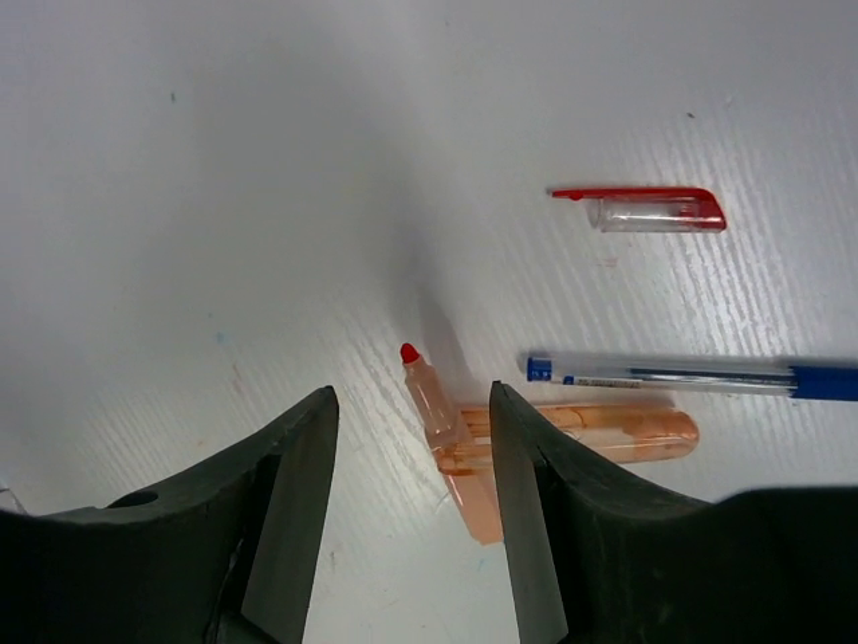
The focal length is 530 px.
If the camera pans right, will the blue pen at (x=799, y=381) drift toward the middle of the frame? yes
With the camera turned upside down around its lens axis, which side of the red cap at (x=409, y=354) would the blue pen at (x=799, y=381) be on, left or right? left
